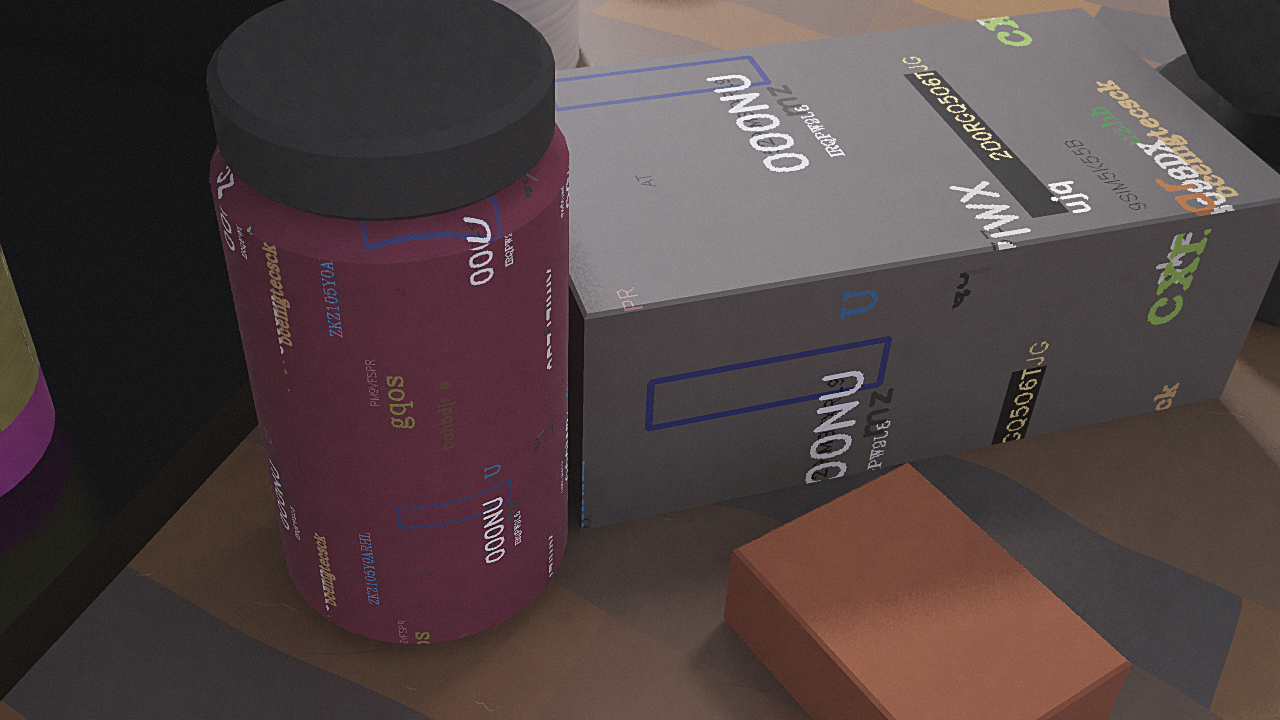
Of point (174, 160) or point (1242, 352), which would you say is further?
point (174, 160)

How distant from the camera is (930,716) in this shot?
0.25 meters

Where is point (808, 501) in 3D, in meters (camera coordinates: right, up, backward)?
(0.040, -0.033, -0.319)

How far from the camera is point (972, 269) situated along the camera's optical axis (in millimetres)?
292

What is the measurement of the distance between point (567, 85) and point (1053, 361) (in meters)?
0.14

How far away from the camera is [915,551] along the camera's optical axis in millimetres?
277

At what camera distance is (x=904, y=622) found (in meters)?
0.26

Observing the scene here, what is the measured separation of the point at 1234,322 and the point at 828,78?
11.6 cm

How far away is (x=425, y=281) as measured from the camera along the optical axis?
0.22m

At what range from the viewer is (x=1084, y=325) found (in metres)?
0.32

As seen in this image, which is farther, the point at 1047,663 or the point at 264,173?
the point at 1047,663

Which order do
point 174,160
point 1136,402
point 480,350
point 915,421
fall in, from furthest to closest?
point 174,160 > point 1136,402 > point 915,421 > point 480,350

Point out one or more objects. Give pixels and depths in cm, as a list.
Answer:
- box [890, 254]: 28.7 cm

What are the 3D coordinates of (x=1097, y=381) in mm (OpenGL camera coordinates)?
(111, -5, -331)

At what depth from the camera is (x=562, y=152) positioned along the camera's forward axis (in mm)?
238

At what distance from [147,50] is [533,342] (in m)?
0.24

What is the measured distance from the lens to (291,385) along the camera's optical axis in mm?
237

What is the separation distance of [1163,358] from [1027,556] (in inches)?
2.57
